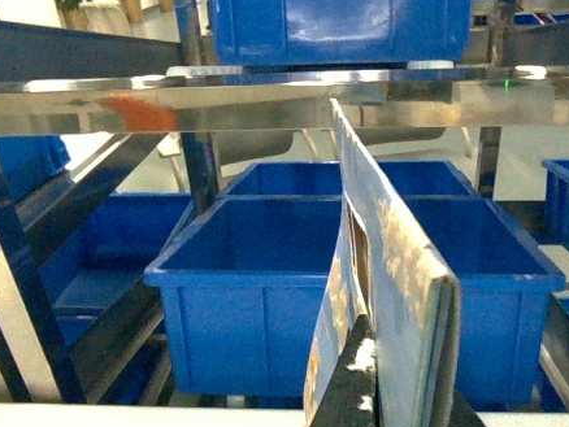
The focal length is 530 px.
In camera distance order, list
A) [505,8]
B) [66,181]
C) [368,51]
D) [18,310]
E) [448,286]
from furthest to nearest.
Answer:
1. [505,8]
2. [66,181]
3. [368,51]
4. [18,310]
5. [448,286]

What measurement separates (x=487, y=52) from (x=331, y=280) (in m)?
1.033

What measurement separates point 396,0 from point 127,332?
626 millimetres

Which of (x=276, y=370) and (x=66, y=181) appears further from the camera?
(x=66, y=181)

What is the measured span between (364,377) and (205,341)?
579 mm

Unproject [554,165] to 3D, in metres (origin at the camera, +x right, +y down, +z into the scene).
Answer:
(0.586, -0.105, 1.095)

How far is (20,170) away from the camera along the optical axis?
0.768m

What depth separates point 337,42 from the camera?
0.667 m

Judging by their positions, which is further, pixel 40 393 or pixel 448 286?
pixel 40 393

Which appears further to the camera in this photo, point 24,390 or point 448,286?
point 24,390

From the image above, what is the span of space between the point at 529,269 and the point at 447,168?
0.535 m

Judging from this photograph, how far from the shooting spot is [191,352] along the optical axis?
64.1 centimetres

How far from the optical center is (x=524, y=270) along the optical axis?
2.060 feet

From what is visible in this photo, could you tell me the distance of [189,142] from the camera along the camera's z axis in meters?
1.224

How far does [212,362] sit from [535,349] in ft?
1.243

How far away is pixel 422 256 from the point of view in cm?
6.4

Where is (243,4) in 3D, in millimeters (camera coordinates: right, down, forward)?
(-51, -265, 669)

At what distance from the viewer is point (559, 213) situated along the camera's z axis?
3.555 feet

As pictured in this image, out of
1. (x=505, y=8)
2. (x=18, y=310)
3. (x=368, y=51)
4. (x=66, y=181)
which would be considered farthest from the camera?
(x=505, y=8)

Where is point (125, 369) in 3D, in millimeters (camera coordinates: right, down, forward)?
(-230, 227, 781)

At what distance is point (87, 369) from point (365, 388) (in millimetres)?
727

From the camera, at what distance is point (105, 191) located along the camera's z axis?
849 mm

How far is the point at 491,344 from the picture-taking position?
1.895 feet
